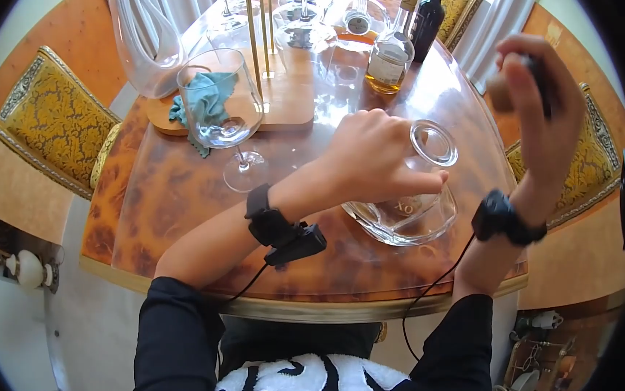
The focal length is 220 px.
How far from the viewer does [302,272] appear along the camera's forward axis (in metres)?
0.313

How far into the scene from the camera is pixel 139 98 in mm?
429

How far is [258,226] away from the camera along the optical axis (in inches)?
8.15

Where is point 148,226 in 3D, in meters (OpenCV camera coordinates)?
(-0.288, 0.053, 0.315)

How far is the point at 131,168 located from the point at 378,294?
522mm

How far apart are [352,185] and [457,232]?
0.954 feet

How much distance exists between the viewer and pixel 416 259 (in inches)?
12.91

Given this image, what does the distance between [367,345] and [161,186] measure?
23.37 inches

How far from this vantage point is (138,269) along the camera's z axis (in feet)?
0.924

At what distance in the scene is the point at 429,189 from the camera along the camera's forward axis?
7.39 inches

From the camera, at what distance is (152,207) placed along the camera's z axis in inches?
12.96

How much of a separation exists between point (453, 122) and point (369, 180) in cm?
44.1

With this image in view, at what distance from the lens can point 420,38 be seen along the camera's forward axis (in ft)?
1.582

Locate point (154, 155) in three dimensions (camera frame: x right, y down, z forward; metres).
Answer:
(-0.319, -0.083, 0.367)

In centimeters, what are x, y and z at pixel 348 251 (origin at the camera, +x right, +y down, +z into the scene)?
(5.5, 8.5, 32.9)

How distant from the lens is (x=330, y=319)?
1.284 feet
